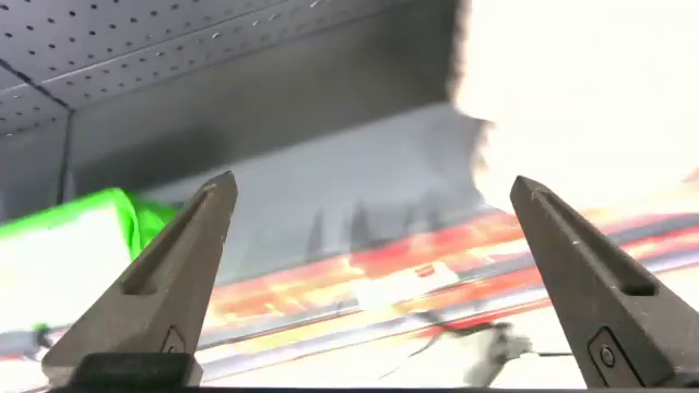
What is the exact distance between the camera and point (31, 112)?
1.479 ft

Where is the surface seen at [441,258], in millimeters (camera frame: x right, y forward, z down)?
(84, 340, 53)

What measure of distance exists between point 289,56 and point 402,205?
245 millimetres

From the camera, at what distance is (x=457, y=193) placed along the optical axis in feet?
1.152

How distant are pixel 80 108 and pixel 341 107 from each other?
0.346m

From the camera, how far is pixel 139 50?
0.413 m

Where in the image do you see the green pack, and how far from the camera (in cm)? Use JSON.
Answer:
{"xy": [76, 246], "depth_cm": 27.7}

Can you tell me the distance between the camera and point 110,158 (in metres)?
0.436

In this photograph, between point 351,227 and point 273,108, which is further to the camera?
point 273,108

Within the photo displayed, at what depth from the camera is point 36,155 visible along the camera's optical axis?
1.498ft

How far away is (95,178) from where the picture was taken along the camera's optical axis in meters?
0.428

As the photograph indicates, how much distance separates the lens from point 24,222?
0.984 feet

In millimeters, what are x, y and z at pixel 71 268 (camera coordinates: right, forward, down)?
(-218, 276, 51)

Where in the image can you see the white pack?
(591, 87)

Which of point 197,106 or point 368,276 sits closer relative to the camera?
point 368,276

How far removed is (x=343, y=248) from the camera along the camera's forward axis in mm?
343

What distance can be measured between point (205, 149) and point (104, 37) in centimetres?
16.0

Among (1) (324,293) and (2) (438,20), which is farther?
(2) (438,20)

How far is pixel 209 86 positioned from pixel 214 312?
0.908ft
